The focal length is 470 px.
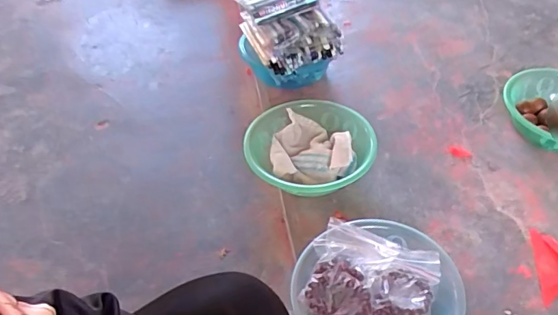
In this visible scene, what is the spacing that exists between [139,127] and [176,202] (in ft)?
0.963

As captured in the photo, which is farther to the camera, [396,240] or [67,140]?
[67,140]

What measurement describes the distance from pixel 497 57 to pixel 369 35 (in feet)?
1.091

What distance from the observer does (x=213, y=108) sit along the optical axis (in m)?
1.309

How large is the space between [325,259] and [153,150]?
694mm

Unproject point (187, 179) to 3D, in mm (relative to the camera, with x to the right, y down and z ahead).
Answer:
(-220, 55, 1169)

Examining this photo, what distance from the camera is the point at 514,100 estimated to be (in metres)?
0.936

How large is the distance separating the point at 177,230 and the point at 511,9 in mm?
1082

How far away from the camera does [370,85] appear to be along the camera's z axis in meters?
1.082

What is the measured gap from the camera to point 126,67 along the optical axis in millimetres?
1624

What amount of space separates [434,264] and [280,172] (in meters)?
0.318

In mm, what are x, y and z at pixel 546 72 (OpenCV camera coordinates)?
(584, -185, 983)

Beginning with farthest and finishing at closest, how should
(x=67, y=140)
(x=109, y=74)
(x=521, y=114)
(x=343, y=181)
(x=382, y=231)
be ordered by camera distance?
1. (x=109, y=74)
2. (x=67, y=140)
3. (x=521, y=114)
4. (x=343, y=181)
5. (x=382, y=231)

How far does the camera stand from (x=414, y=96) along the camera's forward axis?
105.7 cm

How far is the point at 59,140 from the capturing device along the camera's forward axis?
132.4 centimetres

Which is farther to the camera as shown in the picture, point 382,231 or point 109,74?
point 109,74

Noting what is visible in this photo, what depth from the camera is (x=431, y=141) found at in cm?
93.3

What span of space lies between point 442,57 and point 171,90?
777 millimetres

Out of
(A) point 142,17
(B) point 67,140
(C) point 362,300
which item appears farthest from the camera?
(A) point 142,17

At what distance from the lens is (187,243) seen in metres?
1.039

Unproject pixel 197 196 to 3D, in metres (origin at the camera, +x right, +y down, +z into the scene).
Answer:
(-0.189, 0.094, 1.138)

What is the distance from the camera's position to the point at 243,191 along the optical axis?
110.2 centimetres

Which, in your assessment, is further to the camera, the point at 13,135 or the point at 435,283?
the point at 13,135
